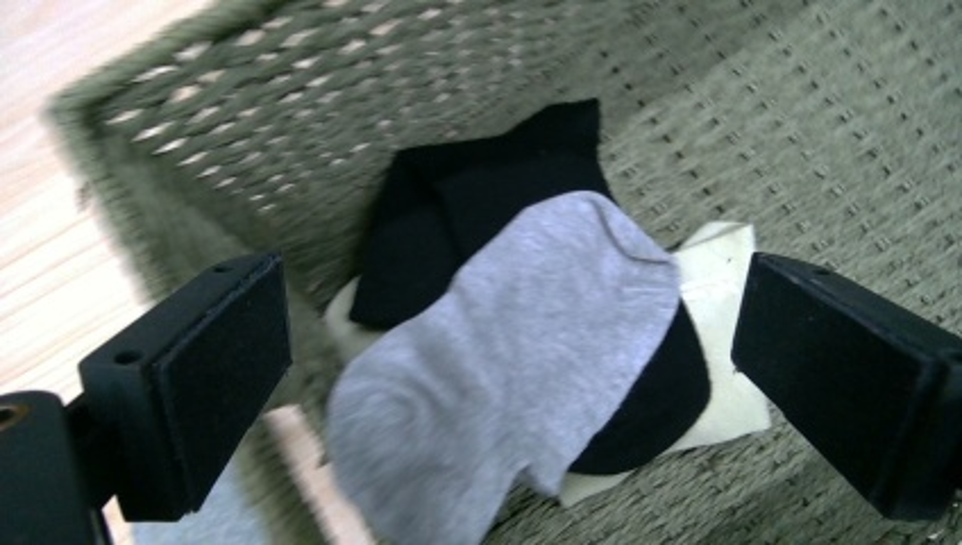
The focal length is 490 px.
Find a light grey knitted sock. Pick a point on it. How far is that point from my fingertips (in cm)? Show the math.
Where the fingertips would meet: pixel (525, 300), depth ≈ 11.2 cm
Light grey knitted sock: pixel (454, 418), depth ≈ 15.5 cm
Forward = object depth - fingertip depth = 15.5 - 11.2 = 4.3 cm
Right of the fingertips ≈ -1.8 cm
Down from the fingertips ≈ 4.0 cm
Distance = sqrt(forward^2 + right^2 + down^2) = sqrt(4.3^2 + (-1.8)^2 + 4.0^2) = 6.1 cm
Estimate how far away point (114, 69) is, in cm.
12.3
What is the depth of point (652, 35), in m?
0.240
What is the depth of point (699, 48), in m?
0.238
